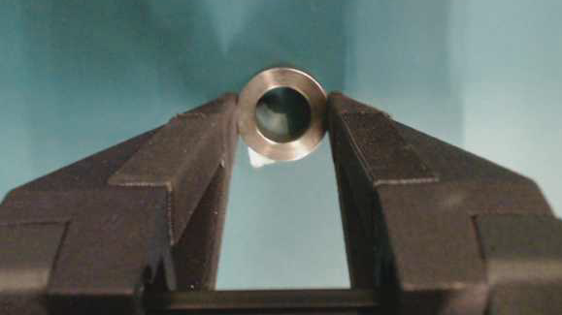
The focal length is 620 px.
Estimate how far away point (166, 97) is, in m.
0.157
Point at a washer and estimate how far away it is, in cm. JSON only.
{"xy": [282, 151], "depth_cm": 16.4}
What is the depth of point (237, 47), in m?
0.155
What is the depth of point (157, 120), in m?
0.157
